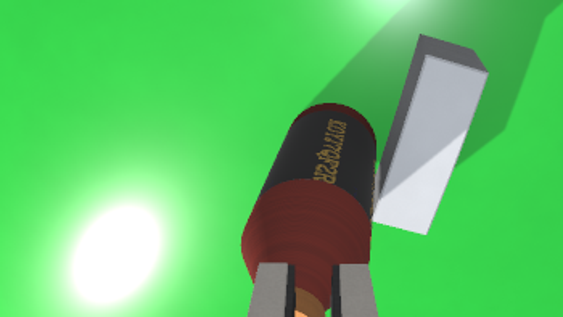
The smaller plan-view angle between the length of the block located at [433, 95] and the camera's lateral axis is 78°.
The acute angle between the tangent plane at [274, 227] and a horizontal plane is 63°.
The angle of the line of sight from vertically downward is 28°.
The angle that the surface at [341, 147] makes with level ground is 90°.
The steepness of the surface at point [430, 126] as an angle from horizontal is 0°.
